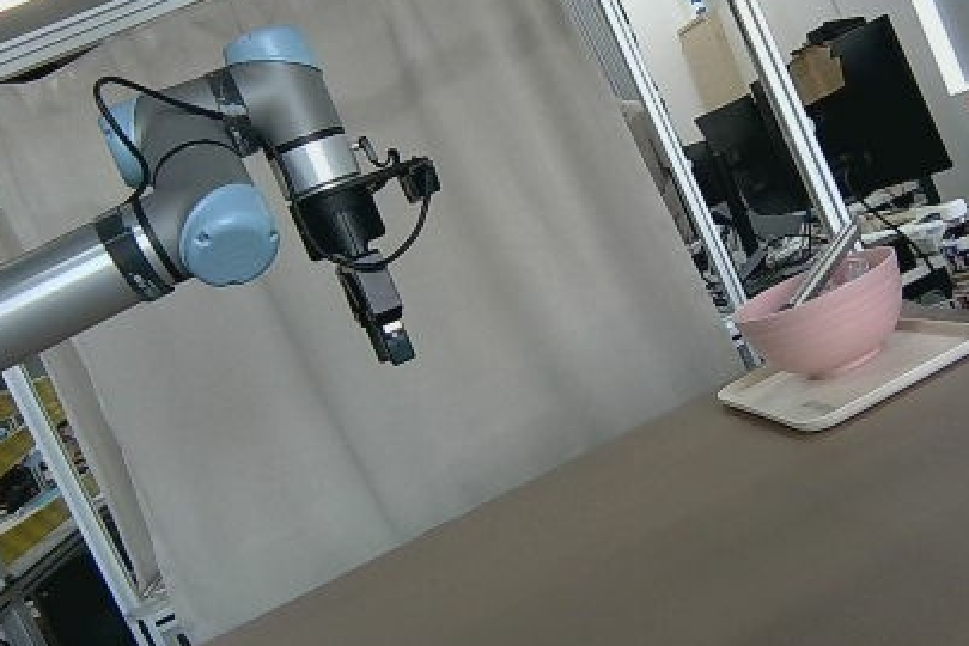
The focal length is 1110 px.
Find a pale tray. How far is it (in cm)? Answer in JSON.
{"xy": [924, 345], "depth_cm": 116.8}
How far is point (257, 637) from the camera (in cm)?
120.7
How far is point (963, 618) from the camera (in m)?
0.615
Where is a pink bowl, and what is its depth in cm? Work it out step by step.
Location: (833, 333)
Edge pixels: (753, 348), (899, 295)
Apparent size = √((899 − 753)² + (348 − 295)²) = 155 px
Real size ≈ 16.8 cm
Depth = focal length × real size ÷ apparent size = 1110 × 16.8 ÷ 155 = 120.3 cm
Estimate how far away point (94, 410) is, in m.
1.898
